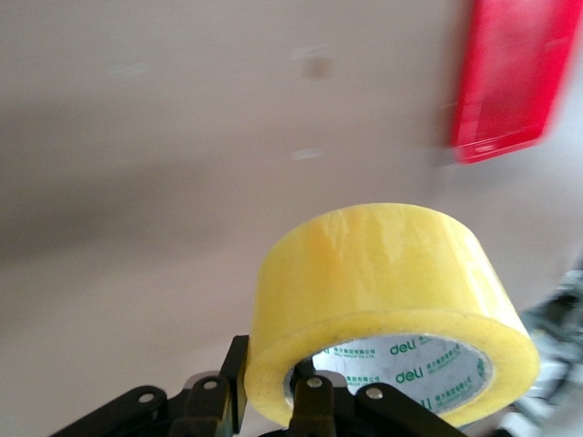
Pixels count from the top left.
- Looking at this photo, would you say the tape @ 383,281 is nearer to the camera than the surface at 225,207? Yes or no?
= yes
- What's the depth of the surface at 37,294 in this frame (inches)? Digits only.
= 16.0
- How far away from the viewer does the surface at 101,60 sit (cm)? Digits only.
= 33.6
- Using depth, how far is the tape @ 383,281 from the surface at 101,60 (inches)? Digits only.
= 14.1
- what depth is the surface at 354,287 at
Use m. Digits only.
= 0.102
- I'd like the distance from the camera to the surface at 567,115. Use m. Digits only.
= 0.729
